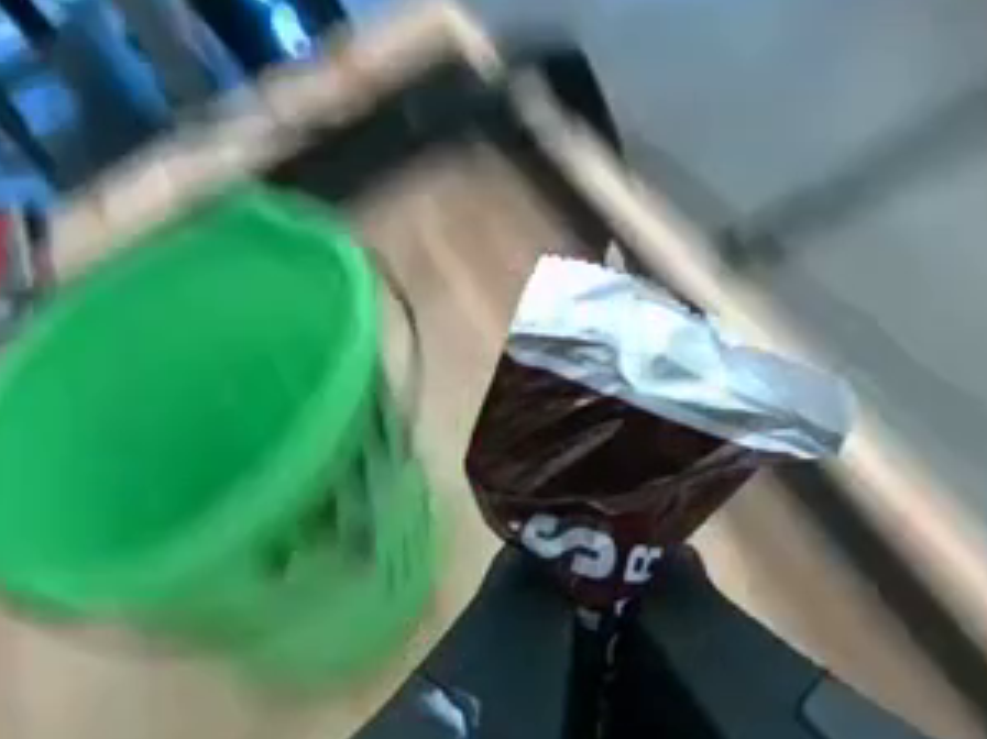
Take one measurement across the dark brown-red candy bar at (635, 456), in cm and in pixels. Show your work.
Real span: about 2.6 cm
Endpoints: (568, 588), (705, 321)
Span in pixels = sqrt((705 - 568)^2 + (588 - 321)^2) = 300 px
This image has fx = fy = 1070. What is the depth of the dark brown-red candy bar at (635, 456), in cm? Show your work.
Distance from the camera = focal length * real span / span in pixels = 1070 * 2.6 / 300 = 9.3 cm
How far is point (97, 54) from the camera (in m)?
2.619
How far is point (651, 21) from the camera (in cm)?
216.8
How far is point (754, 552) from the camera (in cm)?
38.8
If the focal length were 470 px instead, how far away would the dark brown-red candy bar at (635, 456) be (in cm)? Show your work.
Distance from the camera = focal length * real span / span in pixels = 470 * 2.6 / 300 = 4.1 cm
